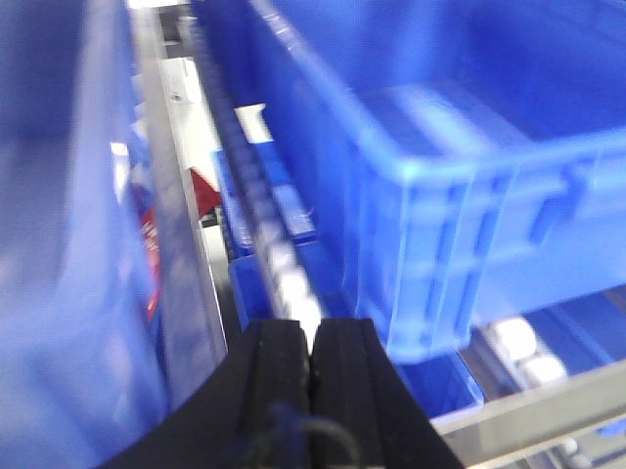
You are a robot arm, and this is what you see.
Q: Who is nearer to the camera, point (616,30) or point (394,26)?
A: point (616,30)
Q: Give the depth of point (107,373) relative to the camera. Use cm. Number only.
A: 18.8
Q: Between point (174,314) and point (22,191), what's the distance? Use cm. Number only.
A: 24.5
